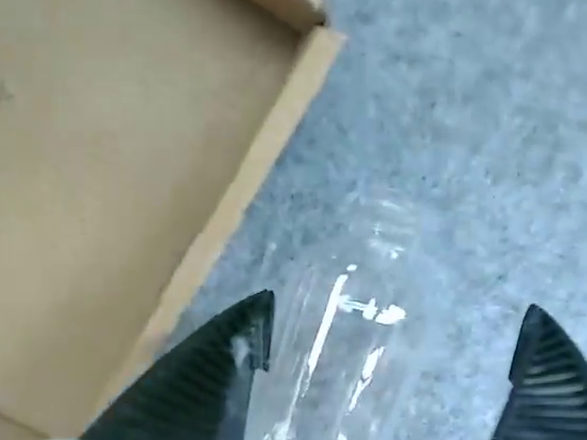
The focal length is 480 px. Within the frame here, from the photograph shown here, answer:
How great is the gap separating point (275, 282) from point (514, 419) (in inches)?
3.21

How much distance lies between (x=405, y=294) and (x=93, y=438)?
0.326 ft

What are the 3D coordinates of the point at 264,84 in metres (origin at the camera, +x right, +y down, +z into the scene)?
(-0.008, -0.037, 0.133)

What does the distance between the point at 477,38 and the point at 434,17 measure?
1.3cm

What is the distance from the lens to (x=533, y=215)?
0.143 m

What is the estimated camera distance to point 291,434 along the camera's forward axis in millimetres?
164

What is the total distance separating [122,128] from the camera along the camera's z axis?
0.456 ft

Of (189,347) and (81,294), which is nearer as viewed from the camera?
(189,347)

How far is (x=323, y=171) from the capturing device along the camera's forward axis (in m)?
0.142

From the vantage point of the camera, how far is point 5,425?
156 mm

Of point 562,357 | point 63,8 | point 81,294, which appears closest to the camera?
point 562,357

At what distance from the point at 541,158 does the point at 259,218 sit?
0.085 metres

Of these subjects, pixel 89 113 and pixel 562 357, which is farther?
pixel 89 113

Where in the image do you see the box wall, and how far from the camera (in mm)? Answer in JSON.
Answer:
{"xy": [255, 184], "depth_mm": 99}

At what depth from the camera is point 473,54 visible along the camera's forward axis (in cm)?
13.2

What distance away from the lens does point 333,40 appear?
0.302ft

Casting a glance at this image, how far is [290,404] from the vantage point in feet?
0.529

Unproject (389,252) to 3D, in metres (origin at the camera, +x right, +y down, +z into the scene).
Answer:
(0.029, 0.010, 0.147)
